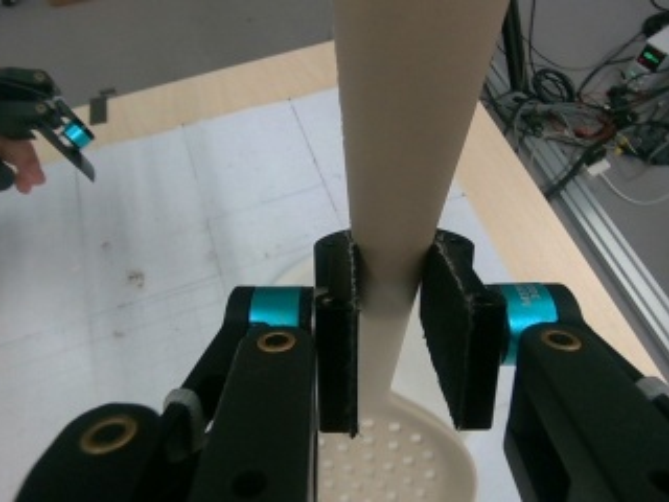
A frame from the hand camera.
**Question:** Please tell me the depth of the handle at (412, 126) as seen from the camera.
**Answer:** I'd say 6.6 centimetres.

**Question:** Point (312, 65) is it farther from camera than point (210, 392)?
**Answer:** Yep

**Question:** How far away from the viewer does point (228, 415) sit?
**Answer:** About 5.4 centimetres.

